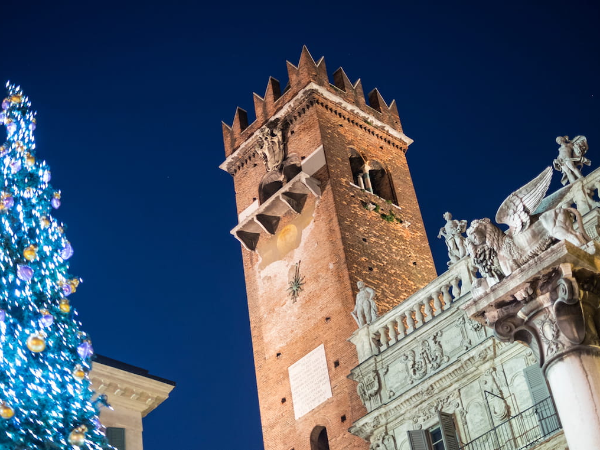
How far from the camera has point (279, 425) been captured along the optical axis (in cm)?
2962

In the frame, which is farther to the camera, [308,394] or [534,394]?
[308,394]

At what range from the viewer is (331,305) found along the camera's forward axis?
29791mm

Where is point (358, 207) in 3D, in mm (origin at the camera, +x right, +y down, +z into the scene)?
(2055, -616, 32703)

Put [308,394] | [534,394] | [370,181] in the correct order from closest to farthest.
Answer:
[534,394]
[308,394]
[370,181]

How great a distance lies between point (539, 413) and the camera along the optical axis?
1967 centimetres

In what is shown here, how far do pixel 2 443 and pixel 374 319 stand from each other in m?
12.8

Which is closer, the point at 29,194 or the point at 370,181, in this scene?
the point at 29,194

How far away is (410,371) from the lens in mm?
23451

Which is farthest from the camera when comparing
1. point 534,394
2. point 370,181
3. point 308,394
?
point 370,181

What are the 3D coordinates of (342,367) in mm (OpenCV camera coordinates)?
(1305, 4350, 28219)

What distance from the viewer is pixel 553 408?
19.3 metres

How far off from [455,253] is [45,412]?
11498 millimetres

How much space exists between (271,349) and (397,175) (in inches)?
361

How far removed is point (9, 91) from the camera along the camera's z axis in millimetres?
18311

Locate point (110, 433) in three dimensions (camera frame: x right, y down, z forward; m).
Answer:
(-4.76, 5.22, 23.07)

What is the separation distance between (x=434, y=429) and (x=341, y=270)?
8.73 m

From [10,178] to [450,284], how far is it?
1210cm

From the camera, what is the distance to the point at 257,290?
3316cm

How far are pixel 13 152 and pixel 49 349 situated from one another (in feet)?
13.4

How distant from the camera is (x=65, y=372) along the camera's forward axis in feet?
51.7

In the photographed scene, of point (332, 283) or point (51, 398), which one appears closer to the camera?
point (51, 398)

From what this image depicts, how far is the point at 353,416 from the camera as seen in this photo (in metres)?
27.1
